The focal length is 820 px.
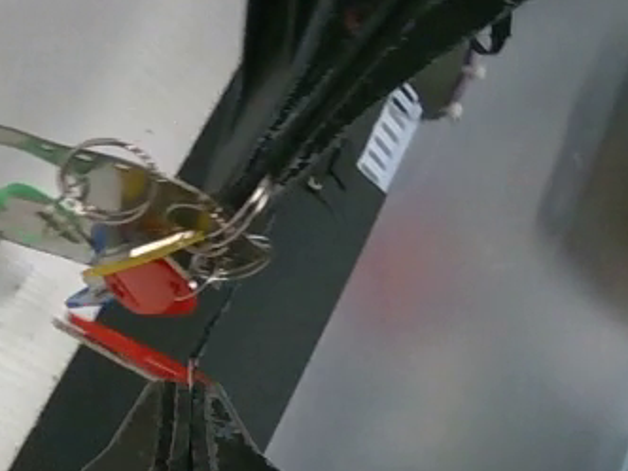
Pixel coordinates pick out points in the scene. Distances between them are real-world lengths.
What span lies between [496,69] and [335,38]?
0.451 m

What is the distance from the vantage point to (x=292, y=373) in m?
0.471

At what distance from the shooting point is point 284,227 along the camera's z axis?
47.3 cm

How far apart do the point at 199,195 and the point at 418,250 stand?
14.20 inches

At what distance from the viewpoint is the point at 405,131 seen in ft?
1.776

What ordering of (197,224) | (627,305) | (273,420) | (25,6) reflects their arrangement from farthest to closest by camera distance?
(627,305) > (273,420) > (25,6) > (197,224)

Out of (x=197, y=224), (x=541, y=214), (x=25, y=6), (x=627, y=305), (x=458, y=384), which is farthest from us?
(x=627, y=305)

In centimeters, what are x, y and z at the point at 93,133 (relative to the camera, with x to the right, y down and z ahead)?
(-10.8, -5.0, 39.6)

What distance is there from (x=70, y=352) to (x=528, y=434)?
359 millimetres

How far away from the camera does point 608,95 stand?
27.25 inches

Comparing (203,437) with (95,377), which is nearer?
(203,437)

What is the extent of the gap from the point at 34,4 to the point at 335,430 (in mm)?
290

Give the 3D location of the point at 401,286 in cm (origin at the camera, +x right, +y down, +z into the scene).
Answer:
(5.4, 3.3, 53.4)

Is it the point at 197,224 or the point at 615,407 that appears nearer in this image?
the point at 197,224

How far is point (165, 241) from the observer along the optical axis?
210 millimetres

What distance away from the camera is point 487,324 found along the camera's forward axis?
58.2cm

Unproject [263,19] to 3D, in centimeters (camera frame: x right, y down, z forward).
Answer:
(-1.3, -5.2, 20.6)

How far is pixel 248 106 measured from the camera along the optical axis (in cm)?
19.8

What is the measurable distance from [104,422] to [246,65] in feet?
0.799

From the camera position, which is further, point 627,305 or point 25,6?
point 627,305

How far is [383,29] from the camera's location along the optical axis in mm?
175

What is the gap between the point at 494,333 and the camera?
58.5 centimetres

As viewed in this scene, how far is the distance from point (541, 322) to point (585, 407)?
84mm
